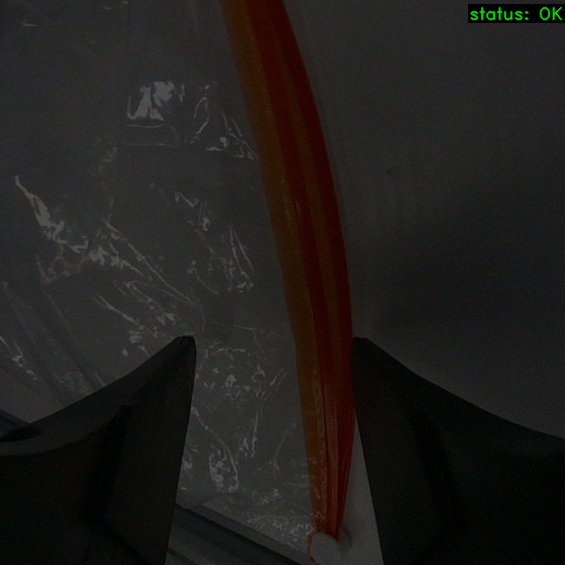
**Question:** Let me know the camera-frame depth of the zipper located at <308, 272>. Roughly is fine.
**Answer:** 0.15 m.

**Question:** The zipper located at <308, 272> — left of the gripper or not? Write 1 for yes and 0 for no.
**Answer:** 0

